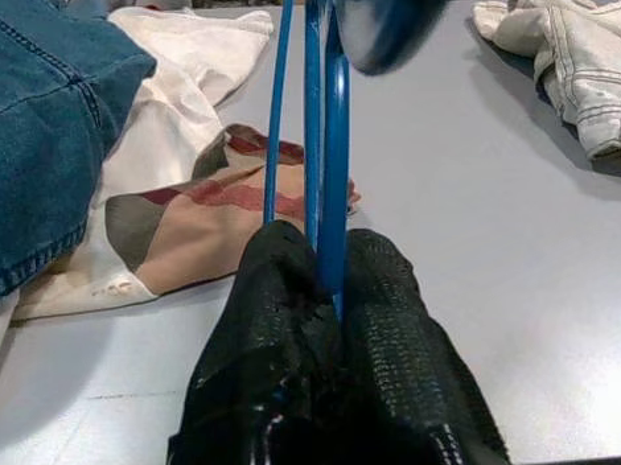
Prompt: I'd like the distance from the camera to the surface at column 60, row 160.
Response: 0.215 metres

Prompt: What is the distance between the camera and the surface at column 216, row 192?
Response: 0.266 metres

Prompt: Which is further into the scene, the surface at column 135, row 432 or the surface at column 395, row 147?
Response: the surface at column 395, row 147

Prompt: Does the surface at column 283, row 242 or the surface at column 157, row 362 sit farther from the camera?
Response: the surface at column 157, row 362

